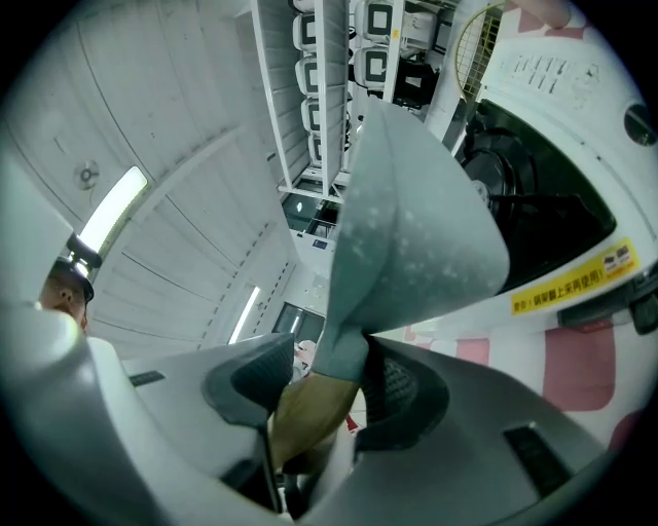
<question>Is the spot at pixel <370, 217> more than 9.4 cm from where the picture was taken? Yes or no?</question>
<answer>No</answer>
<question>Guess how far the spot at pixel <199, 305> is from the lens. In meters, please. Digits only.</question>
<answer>1.992</answer>
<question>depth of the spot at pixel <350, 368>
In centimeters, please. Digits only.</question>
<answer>6.7</answer>
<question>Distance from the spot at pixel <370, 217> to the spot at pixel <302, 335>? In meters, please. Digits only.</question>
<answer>5.383</answer>
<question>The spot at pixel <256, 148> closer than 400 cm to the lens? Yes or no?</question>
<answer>Yes</answer>
